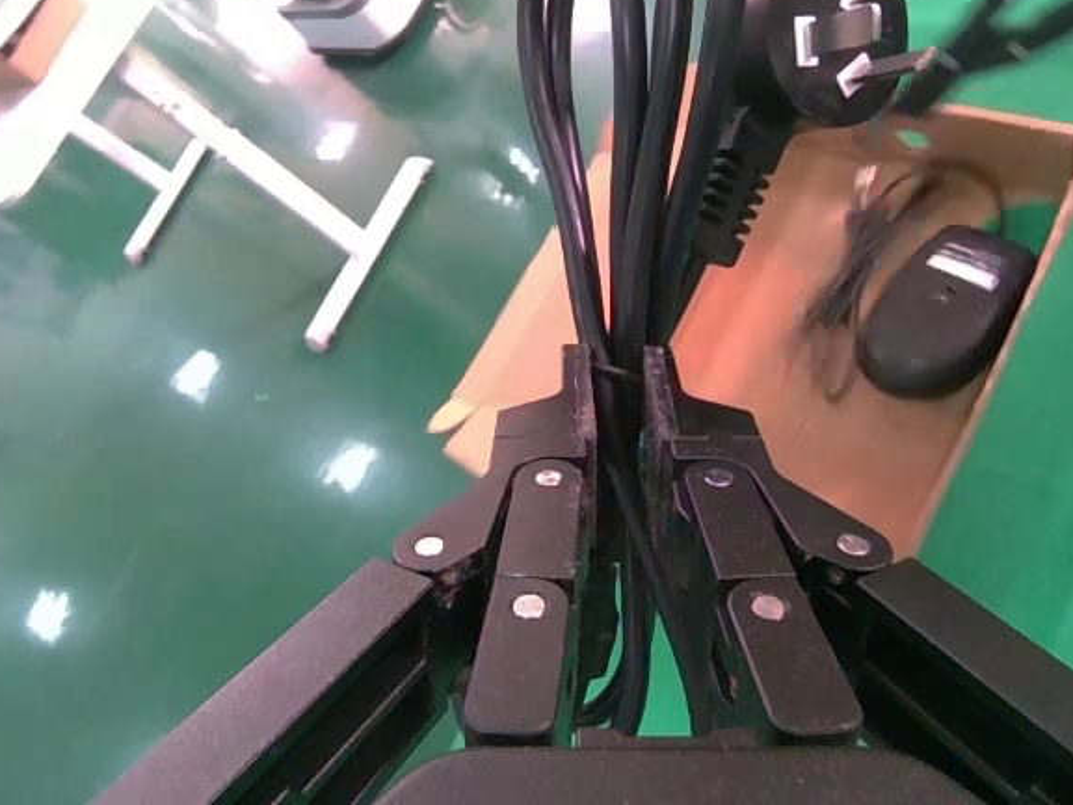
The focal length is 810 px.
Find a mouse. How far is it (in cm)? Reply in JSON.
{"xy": [941, 283], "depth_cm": 40.5}
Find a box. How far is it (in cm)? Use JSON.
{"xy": [893, 450], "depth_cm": 40.3}
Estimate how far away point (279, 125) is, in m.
2.36
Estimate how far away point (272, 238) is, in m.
2.09
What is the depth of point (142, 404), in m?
2.05
